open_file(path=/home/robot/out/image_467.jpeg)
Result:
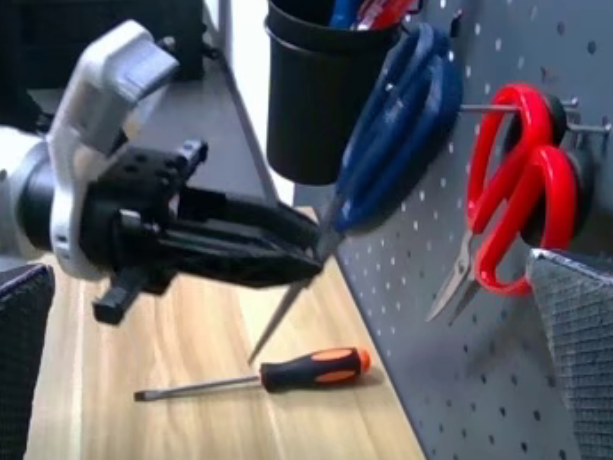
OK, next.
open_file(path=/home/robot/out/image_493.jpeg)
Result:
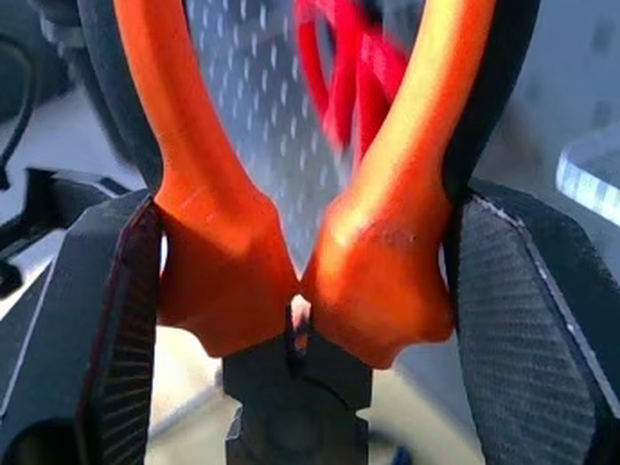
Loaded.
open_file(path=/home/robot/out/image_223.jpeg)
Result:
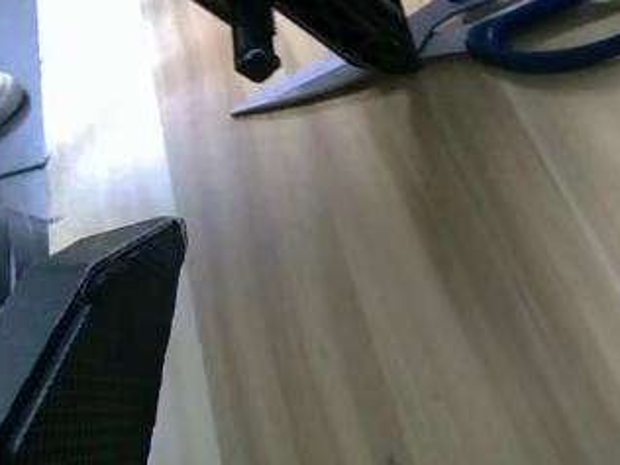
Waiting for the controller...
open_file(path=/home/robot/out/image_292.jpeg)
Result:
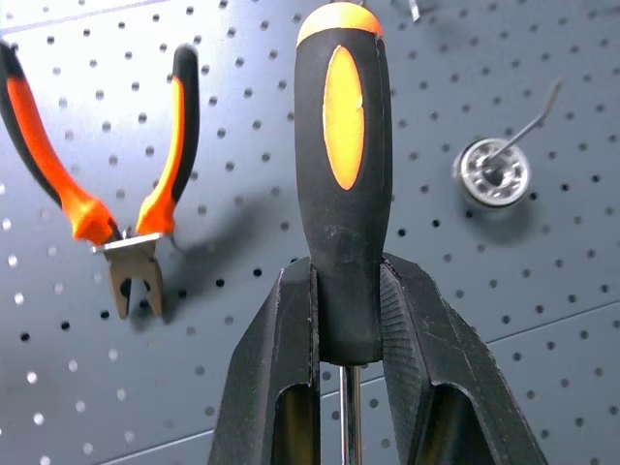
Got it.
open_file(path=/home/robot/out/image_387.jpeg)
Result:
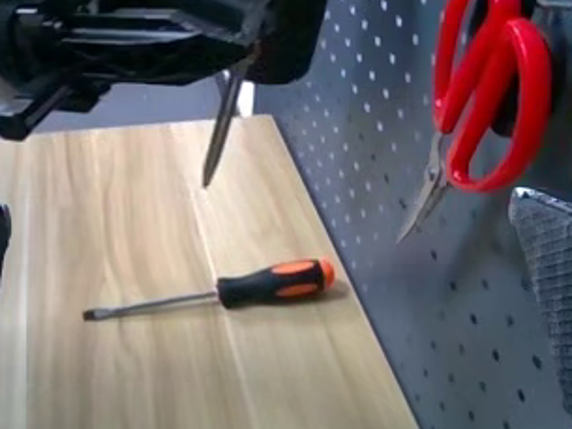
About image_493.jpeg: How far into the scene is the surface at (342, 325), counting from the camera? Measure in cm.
9.4 centimetres

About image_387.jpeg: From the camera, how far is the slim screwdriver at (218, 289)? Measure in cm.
52.4 centimetres

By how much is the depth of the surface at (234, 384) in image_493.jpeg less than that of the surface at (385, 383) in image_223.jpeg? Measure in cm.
13.2 centimetres

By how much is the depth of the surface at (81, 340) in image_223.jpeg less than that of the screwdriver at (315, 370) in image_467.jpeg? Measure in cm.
45.2 centimetres

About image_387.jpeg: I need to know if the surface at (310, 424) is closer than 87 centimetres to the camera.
Yes

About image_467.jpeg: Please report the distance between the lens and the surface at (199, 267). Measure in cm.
33.1 centimetres

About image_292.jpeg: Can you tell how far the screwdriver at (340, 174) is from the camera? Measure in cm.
8.7 centimetres

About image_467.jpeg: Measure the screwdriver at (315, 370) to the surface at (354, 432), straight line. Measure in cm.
5.6 centimetres

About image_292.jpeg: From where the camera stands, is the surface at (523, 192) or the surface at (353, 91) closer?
The surface at (353, 91)

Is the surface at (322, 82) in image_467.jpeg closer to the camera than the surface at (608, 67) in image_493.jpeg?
No

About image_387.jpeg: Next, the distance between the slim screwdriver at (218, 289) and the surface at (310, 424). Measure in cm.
12.2 centimetres

